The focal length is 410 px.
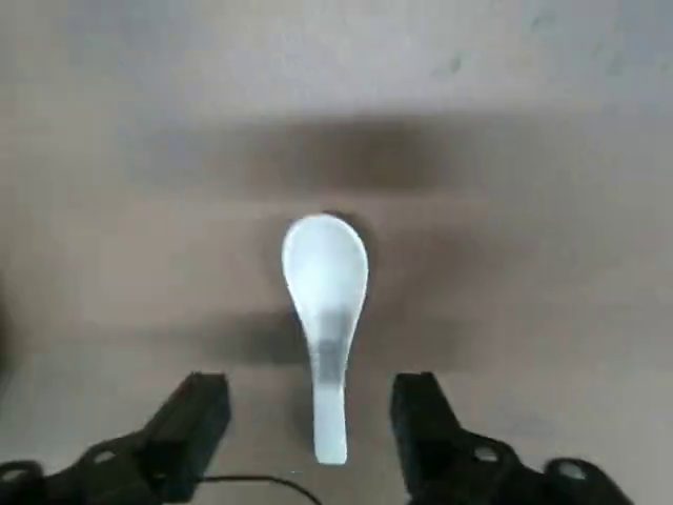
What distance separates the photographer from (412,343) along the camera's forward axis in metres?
0.20

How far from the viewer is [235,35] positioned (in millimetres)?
155

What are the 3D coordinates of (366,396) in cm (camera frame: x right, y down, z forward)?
(1.4, 7.2, 21.1)

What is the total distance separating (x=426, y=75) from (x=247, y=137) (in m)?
0.07

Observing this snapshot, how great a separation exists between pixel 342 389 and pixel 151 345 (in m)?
0.10

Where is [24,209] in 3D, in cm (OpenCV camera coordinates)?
(-14.6, -2.2, 18.7)

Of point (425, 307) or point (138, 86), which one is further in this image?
point (425, 307)

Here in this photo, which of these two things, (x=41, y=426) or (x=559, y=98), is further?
(x=41, y=426)

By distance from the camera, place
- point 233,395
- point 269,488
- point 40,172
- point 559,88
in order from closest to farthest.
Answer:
1. point 559,88
2. point 40,172
3. point 233,395
4. point 269,488

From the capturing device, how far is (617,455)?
0.21m

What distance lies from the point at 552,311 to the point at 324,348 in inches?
4.20

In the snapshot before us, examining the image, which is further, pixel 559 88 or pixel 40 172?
pixel 40 172

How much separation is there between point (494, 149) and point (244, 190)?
106 millimetres

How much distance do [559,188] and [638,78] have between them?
47mm

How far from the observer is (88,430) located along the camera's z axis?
23.4 cm

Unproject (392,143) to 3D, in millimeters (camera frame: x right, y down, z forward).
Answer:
(22, -46, 165)

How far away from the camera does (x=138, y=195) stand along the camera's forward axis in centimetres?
18.0

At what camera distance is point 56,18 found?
15.7cm

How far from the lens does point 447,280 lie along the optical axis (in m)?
0.18

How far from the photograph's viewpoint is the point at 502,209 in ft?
0.56

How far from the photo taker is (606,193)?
0.17 metres

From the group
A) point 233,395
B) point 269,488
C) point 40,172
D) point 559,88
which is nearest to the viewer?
point 559,88

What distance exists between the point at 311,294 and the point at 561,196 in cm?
11.3
